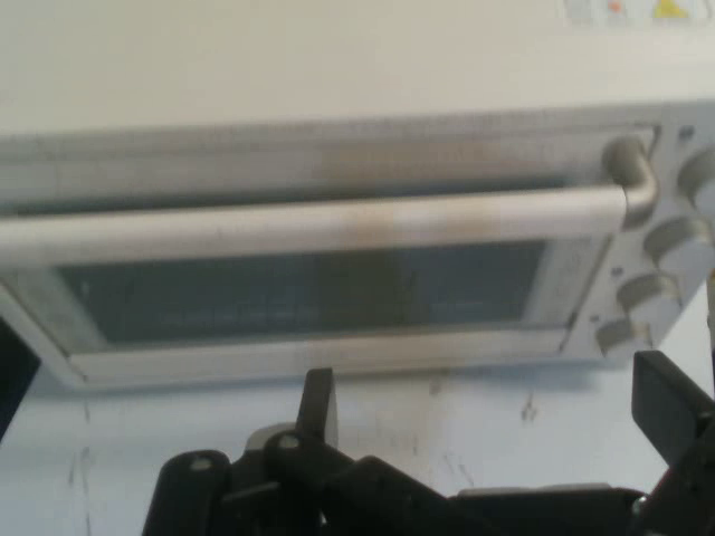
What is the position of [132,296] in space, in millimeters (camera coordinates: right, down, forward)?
(-161, 21, 485)

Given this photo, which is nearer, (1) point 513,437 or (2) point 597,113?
(2) point 597,113

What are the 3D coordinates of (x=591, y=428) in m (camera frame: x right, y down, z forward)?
(0.192, 0.133, 0.560)

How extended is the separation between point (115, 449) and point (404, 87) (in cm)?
40.0

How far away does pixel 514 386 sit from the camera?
0.58 metres

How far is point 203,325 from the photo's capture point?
52.0 cm

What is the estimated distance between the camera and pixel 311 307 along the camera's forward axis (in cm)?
50.6

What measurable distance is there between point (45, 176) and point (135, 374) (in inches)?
9.59

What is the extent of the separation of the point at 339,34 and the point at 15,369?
42.9 centimetres

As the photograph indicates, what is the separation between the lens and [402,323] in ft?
1.73

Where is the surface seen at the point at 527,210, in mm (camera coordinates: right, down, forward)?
(81, -27, 324)

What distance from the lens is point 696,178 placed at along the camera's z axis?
374 millimetres

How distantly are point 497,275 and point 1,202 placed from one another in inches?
12.29

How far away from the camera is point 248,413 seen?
58.3 cm

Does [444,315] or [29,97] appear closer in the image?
[29,97]

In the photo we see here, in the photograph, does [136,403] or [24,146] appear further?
[136,403]

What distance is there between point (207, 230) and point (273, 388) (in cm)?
29.7

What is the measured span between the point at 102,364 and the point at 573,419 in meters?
0.39

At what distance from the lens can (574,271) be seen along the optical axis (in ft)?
1.53

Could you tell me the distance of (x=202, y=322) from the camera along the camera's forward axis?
51.6 centimetres

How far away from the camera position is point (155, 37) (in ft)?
1.23
